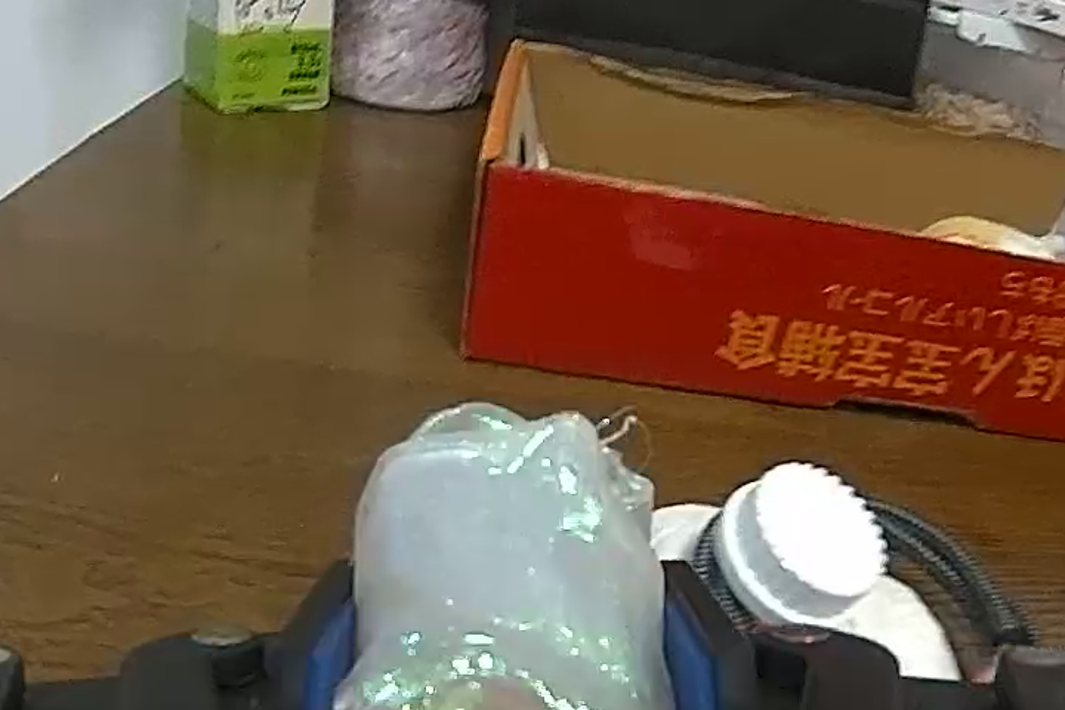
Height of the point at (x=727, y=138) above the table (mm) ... 40
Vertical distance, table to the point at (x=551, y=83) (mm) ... 55
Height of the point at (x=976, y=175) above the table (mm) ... 45
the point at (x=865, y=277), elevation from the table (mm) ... 54
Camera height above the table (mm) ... 172
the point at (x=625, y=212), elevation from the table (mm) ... 64
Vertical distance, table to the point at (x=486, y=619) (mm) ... 95
